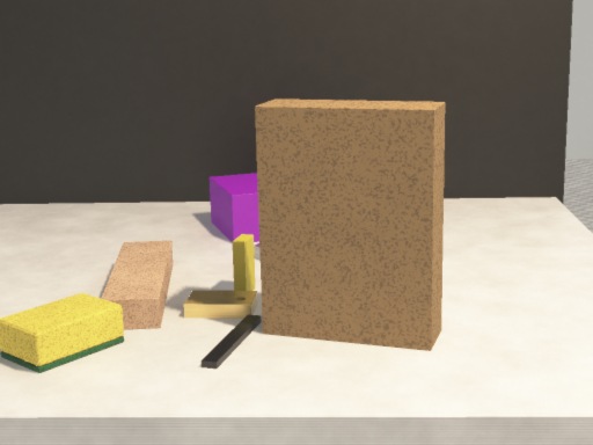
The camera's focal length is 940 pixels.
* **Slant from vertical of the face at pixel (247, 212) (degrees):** 0°
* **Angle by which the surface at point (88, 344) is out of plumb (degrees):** 2°
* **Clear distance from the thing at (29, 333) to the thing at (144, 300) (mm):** 4mm
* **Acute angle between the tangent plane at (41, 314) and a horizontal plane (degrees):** 0°
